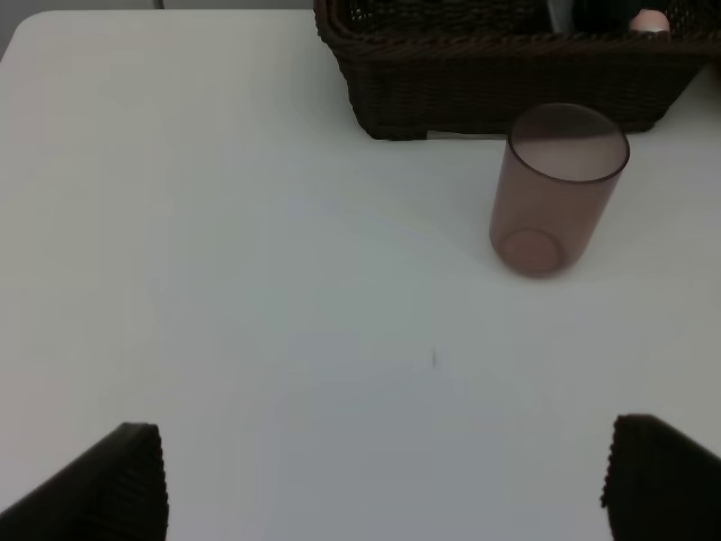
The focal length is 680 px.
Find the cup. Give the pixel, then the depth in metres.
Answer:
(557, 188), 0.370 metres

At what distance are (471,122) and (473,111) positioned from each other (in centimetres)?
1.2

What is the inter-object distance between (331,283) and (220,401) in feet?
0.343

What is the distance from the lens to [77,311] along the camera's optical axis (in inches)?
16.43

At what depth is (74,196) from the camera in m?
0.478

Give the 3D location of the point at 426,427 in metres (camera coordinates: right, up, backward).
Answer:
(0.033, -0.084, -0.375)

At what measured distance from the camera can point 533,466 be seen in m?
0.362

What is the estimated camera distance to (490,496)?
352mm

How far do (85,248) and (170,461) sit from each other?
0.166 meters

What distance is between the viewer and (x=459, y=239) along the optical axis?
0.465 metres

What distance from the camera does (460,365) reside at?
401 mm

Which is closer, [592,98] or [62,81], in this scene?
[592,98]

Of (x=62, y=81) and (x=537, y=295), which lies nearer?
(x=537, y=295)

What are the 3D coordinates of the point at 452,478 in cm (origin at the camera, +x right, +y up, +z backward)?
(4.5, -10.6, -35.8)

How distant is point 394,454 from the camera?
365 millimetres

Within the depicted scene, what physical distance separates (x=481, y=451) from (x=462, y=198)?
0.633ft

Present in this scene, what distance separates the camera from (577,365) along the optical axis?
402mm

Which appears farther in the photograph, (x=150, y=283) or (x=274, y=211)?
(x=274, y=211)
